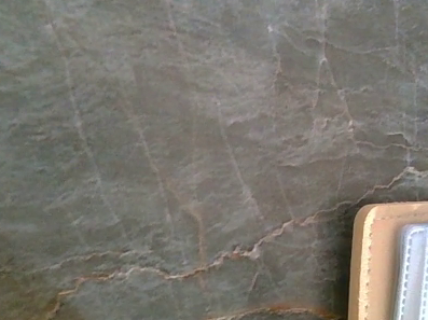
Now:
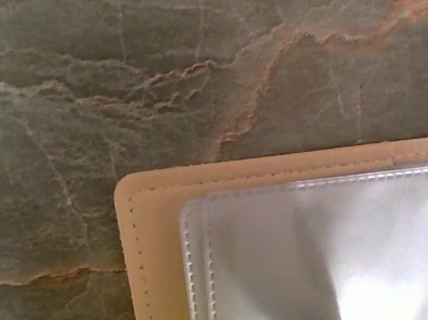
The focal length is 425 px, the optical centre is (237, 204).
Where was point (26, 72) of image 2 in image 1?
[424, 162]
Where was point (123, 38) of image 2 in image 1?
out of view
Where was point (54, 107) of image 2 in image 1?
out of view
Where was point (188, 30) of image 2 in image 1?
out of view
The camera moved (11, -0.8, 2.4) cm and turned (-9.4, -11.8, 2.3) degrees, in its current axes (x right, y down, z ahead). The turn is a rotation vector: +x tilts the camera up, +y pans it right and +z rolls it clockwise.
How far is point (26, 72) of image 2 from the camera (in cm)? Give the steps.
Same point in image 1: (424, 162)
Lens distortion: small
Without the rotation = (424, 162) rotated by (9.4, 11.8, -2.3) degrees = (546, 69)
Parallax in x = 546 - 26 = 520 px
Pixels from centre = 546 - 237 = 309 px
Depth = (focal length * move right - pixels from centre * move ahead) / parallax = (425 * 11 - 309 * 2.4) / 520 = (4675 - 741.6) / 520 = 3933.4 / 520 = 7.6 cm
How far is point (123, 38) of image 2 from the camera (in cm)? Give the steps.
Same point in image 1: out of view, so can't triangulate
Estimated depth ≈ 7.6 cm
